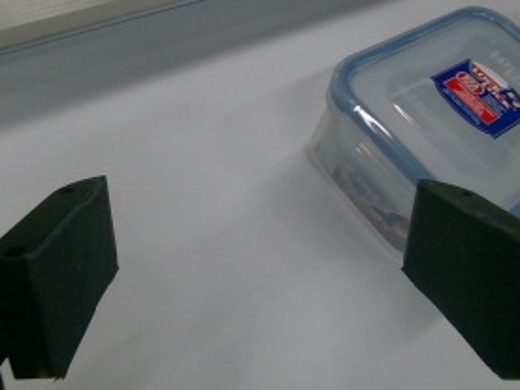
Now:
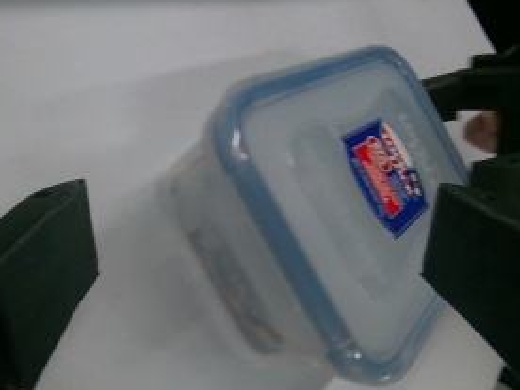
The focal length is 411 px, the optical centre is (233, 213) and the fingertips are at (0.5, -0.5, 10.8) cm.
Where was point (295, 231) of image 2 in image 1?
[399, 138]
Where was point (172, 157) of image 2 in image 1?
[312, 129]
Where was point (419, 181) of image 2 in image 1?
[518, 97]
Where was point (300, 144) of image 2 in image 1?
[397, 87]
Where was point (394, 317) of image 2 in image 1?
[502, 190]
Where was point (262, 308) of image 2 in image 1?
[391, 203]
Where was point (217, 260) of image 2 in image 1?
[355, 183]
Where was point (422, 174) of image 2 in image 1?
out of view
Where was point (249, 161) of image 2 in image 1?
[358, 103]
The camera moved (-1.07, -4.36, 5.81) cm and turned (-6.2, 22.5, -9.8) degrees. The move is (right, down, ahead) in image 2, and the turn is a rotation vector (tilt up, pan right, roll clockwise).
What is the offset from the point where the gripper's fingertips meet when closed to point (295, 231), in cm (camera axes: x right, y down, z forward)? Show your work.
In image 1: (399, 138)
Lens distortion: small
With the camera's turn undone = (399, 138) rotated by (6.2, -22.5, 9.8) degrees = (245, 113)
Shift in y = 113 - 231 = -118 px
Pixels from centre = 113 - 213 = -100 px
Depth = (focal length * move down - pixels from centre * move ahead) / shift = (411 * (-4.36) - (-100) * 5.81) / (-118) = (-1791.96 - (-581)) / (-118) = -1210.96 / (-118) = 10.3 cm
Right of the camera = (x - centre x) * depth / focal length = (295 - 233) * 10.3 / 411 = 1.6 cm
Down from the camera = (y - centre y) * depth / focal length = (231 - 213) * 10.3 / 411 = 0.5 cm
Offset = (right, down, depth) - fingertips = (1.6, 0.5, 10.3) - (0.5, -0.5, 10.8) = (1.1, 1.0, -0.5) cm
Would the fingertips close on that exact spot? yes
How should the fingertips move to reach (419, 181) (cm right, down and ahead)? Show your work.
In image 1: (518, 97)
Lens distortion: small
With the camera's turn undone = (518, 97) rotated by (6.2, -22.5, 9.8) degrees = (343, 102)
Shift in y = 102 - 181 = -79 px
Pixels from centre = 102 - 213 = -111 px
Depth = (focal length * move down - pixels from centre * move ahead) / shift = (411 * (-4.36) - (-111) * 5.81) / (-79) = (-1791.96 - (-644.91)) / (-79) = -1147.05 / (-79) = 14.5 cm
Right of the camera = (x - centre x) * depth / focal length = (419 - 233) * 14.5 / 411 = 6.6 cm
Down from the camera = (y - centre y) * depth / focal length = (181 - 213) * 14.5 / 411 = -1.1 cm
Offset = (right, down, depth) - fingertips = (6.6, -1.1, 14.5) - (0.5, -0.5, 10.8) = (6.1, -0.6, 3.7) cm
Would the fingertips close on that exact spot? no
